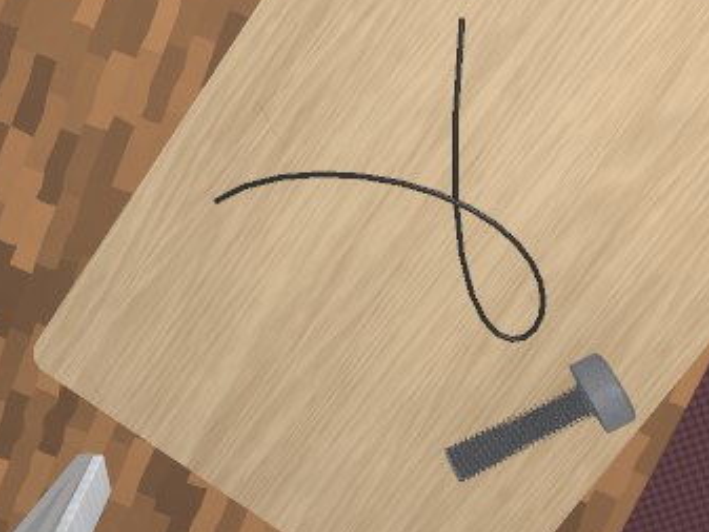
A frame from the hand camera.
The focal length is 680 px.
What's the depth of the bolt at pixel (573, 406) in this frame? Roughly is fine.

~0.36 m

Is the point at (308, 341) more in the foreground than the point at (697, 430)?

Yep

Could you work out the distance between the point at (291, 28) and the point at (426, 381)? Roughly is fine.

~0.20 m

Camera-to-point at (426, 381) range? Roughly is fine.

~0.38 m

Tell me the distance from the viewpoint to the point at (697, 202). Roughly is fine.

~0.35 m

